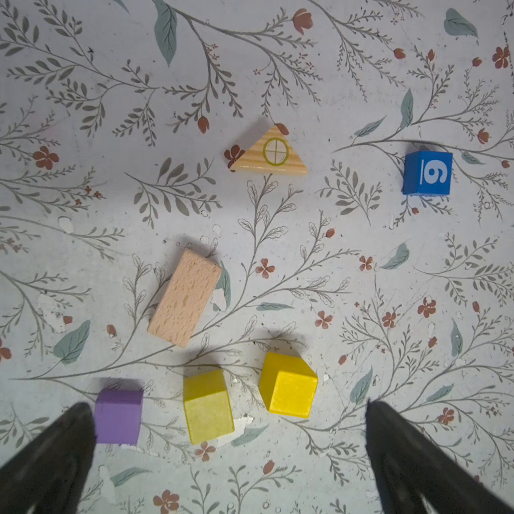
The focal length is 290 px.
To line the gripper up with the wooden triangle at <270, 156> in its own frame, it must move 5.5 cm up.
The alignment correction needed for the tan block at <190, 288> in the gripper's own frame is 2.8 cm to the left and 2.2 cm down.
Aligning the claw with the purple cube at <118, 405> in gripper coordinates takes 7.7 cm to the left and 8.7 cm down.
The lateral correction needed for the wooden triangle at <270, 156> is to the right.
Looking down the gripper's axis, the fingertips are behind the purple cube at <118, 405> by 7.3 cm.
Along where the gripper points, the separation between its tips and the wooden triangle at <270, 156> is 14.7 cm.
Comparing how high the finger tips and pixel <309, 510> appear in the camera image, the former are higher.
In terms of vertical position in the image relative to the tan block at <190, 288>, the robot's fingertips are further down.
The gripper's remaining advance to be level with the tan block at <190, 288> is 10.9 cm.
